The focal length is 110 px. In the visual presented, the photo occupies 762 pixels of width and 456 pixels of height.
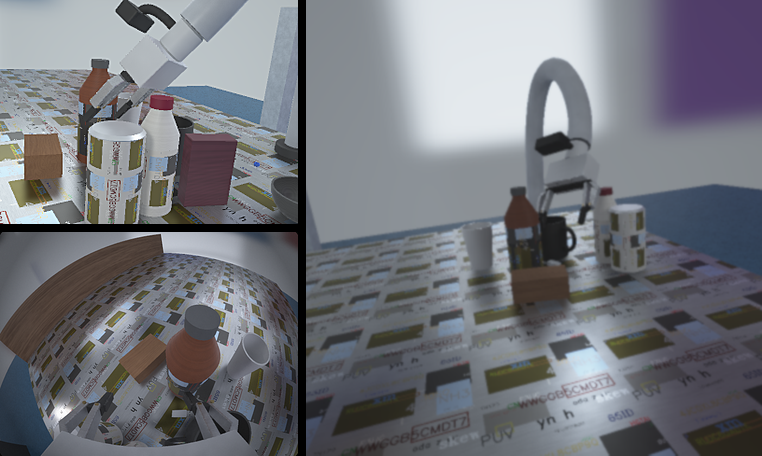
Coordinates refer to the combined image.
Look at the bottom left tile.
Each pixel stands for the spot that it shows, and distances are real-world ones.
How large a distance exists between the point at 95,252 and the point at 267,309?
0.942 metres

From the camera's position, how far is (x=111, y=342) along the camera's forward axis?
0.322 m

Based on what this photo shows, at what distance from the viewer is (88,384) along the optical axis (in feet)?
0.837

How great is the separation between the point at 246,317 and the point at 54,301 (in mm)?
851

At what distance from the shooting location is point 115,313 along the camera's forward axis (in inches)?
15.82

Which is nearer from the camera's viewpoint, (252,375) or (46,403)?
(252,375)

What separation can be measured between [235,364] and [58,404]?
17.74 inches

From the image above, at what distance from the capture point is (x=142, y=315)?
0.367 meters

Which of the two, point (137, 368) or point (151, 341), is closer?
point (137, 368)

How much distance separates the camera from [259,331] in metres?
0.251

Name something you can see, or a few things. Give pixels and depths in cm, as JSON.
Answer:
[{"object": "plug", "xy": [181, 413], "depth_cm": 18.1}, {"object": "bottle", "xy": [193, 351], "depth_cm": 9.6}, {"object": "cup", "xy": [242, 359], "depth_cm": 14.8}, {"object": "block", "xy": [144, 357], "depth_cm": 22.9}]

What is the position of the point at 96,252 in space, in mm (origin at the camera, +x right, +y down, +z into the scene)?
(-311, -536, 475)

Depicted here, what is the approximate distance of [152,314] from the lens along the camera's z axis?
36.0cm

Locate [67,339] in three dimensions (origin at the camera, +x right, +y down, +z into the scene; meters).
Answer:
(-0.326, -0.019, 0.377)

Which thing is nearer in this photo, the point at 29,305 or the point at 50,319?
the point at 29,305

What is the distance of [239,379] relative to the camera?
196 mm

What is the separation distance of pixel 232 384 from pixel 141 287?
1.654 feet

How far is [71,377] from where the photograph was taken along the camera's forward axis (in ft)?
0.896
